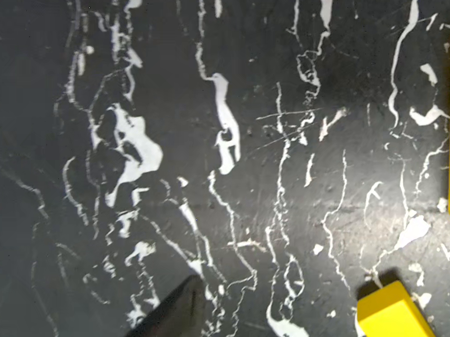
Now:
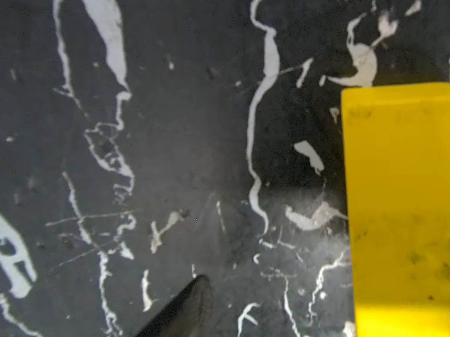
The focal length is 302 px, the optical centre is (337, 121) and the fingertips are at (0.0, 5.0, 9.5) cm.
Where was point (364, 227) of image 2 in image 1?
out of view
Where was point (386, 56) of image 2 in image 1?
out of view
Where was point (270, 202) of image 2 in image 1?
[401, 105]
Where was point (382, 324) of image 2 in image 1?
out of view
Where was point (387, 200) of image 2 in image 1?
out of view
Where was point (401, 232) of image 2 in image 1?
out of view
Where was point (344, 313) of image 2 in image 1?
[440, 190]
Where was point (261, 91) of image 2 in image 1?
[405, 32]
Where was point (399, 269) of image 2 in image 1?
out of view
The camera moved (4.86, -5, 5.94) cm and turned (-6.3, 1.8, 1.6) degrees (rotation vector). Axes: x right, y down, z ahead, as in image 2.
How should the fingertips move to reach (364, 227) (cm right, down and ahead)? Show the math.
Match in image 1: out of view, so can't triangulate
Depth by eye ≈ 7.8 cm
Right of the camera = (x - centre x) · depth / focal length = (364 - 337) · 7.8 / 302 = 0.7 cm
Down from the camera = (y - centre y) · depth / focal length = (227 - 121) · 7.8 / 302 = 2.7 cm
From the fingertips = (right, down, depth) - fingertips = (0.7, 2.7, 7.8) - (0.0, 5.0, 9.5) = (0.7, -2.3, -1.7) cm
Would the fingertips close on that exact spot? no
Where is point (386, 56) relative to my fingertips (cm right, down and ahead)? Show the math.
Match in image 1: out of view, so can't triangulate
Depth by eye ≈ 8.1 cm
Right of the camera = (x - centre x) · depth / focal length = (386 - 337) · 8.1 / 302 = 1.3 cm
Down from the camera = (y - centre y) · depth / focal length = (56 - 121) · 8.1 / 302 = -1.7 cm
From the fingertips = (right, down, depth) - fingertips = (1.3, -1.7, 8.1) - (0.0, 5.0, 9.5) = (1.3, -6.7, -1.4) cm
Would the fingertips close on that exact spot? no
